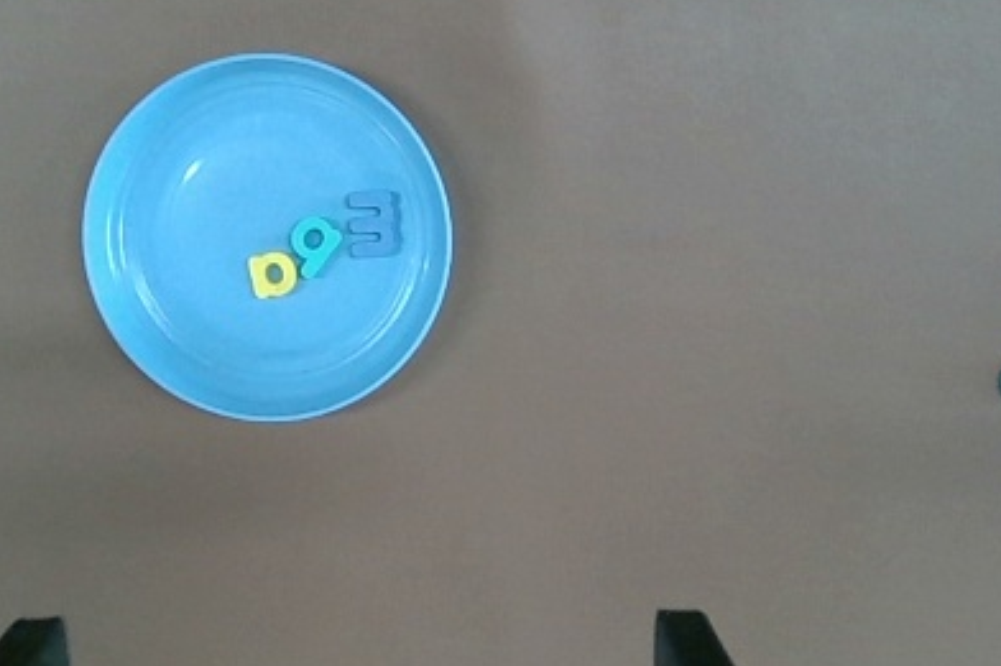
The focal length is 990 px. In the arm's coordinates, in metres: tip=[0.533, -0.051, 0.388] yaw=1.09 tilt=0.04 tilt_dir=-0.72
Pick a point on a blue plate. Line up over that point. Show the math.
Blue plate: pixel (180, 327)
Going straight down, the gripper lands at: (418, 284)
Gap right in the picture ≈ -0.132 m
Gap up in the picture ≈ -0.024 m
Picture right, in the arm's axes = (cos(yaw), sin(yaw)) = (cos(1.09), sin(1.09)) = (0.462, 0.887)
Picture up, in the arm's axes = (-sin(yaw), cos(yaw)) = (-0.887, 0.462)
Move = gap right · picture right + gap up · picture up = -0.132 · (0.462, 0.887) + (-0.024) · (-0.887, 0.462) = (-0.040, -0.128) m
Target = tip + move = (0.533, -0.051) + (-0.040, -0.128) = (0.493, -0.179) m
Length of the move = √((-0.040)² + (-0.128)²) = 0.134 m
Lined up before the move (within 0.02 m)? 0.134 ≥ 0.02, so no
